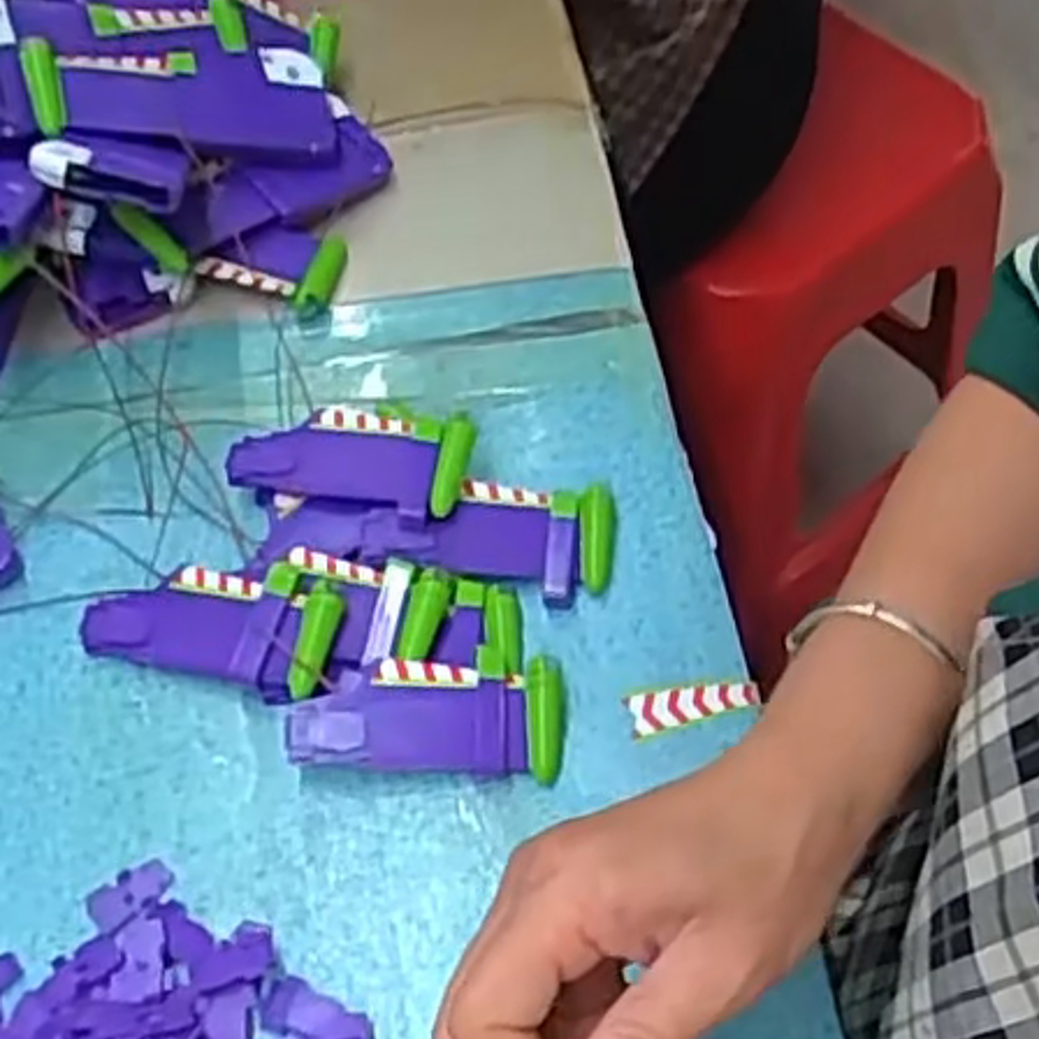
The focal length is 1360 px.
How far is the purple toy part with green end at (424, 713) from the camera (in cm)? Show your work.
Endpoints: (285, 711), (565, 731)
True span ≈ 9.6 cm
Apparent span = √((565 − 285)² + (731 − 711)²) = 281 px
Depth = focal length × true span ÷ apparent span = 1360 × 9.6 ÷ 281 = 46.5 cm
